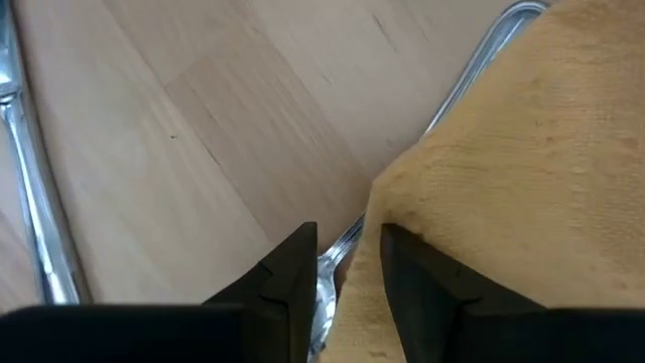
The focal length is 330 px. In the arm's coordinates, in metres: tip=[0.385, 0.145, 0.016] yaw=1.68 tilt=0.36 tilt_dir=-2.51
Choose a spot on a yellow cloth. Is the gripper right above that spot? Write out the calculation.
Yellow cloth: at (516, 188)
Spot straight below the gripper: (355, 228)
Offset right in the image: about 0.050 m
Offset up in the image: about 0.017 m
Image right, in the arm's axes = (cos(yaw), sin(yaw)) = (cos(1.68), sin(1.68)) = (-0.109, 0.994)
Image up, in the arm's axes = (-sin(yaw), cos(yaw)) = (-0.994, -0.109)
Move = offset right * image right + offset up * image up = 0.050 * (-0.109, 0.994) + 0.017 * (-0.994, -0.109) = (-0.022, 0.048) m
Target = tip + move = (0.385, 0.145) + (-0.022, 0.048) = (0.363, 0.193) m
Length of the move = sqrt((-0.022)^2 + 0.048^2) = 0.053 m
Lined up (within 0.02 m)? 0.053 >= 0.02, so no
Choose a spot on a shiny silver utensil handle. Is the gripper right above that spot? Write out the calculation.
Shiny silver utensil handle: at (58, 275)
Spot straight below the gripper: (355, 228)
Offset right in the image: about -0.125 m
Offset up in the image: about -0.024 m
Image right, in the arm's axes = (cos(yaw), sin(yaw)) = (cos(1.68), sin(1.68)) = (-0.109, 0.994)
Image up, in the arm's axes = (-sin(yaw), cos(yaw)) = (-0.994, -0.109)
Move = offset right * image right + offset up * image up = -0.125 * (-0.109, 0.994) + (-0.024) * (-0.994, -0.109) = (0.037, -0.122) m
Target = tip + move = (0.385, 0.145) + (0.037, -0.122) = (0.422, 0.023) m
Length of the move = sqrt(0.037^2 + (-0.122)^2) = 0.127 m
Lined up (within 0.02 m)? 0.127 >= 0.02, so no
